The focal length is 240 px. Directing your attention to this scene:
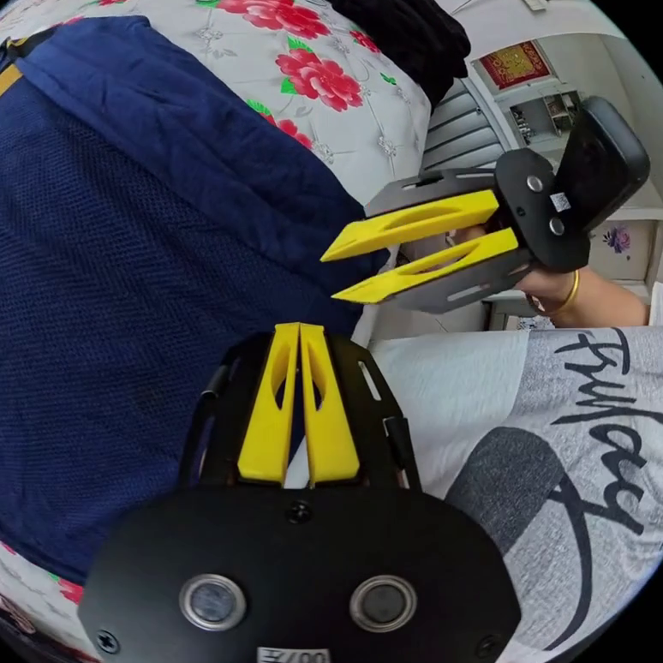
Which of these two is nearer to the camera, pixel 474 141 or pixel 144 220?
pixel 144 220

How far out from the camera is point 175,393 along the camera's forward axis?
0.483 feet

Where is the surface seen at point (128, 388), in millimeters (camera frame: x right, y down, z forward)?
(-141, 41, 127)

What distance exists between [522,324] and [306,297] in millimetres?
2675

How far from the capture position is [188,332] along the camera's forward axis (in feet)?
0.50

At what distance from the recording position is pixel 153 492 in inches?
5.14

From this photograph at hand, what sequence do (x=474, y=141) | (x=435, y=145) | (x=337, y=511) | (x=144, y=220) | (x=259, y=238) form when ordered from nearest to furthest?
(x=337, y=511), (x=144, y=220), (x=259, y=238), (x=474, y=141), (x=435, y=145)

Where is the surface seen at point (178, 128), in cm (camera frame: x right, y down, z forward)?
(-11.5, -16.0, 12.2)

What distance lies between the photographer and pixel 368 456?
0.07m

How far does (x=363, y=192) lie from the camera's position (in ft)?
0.83

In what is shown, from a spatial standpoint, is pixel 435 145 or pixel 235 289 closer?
pixel 235 289

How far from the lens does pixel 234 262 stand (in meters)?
0.17

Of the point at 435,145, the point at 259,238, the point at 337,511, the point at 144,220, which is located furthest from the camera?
the point at 435,145

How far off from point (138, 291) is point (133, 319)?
1.9 cm

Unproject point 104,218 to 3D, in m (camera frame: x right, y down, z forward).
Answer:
(-0.156, -0.080, 0.108)

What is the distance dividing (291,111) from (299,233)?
0.16m

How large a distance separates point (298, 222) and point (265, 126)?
0.10 meters

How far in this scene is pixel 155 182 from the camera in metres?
0.13

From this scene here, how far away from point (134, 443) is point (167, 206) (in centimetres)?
17.9

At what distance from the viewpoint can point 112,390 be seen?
0.395ft

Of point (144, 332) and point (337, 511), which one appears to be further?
point (144, 332)

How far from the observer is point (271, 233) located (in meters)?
0.18

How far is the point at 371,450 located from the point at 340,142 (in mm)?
309
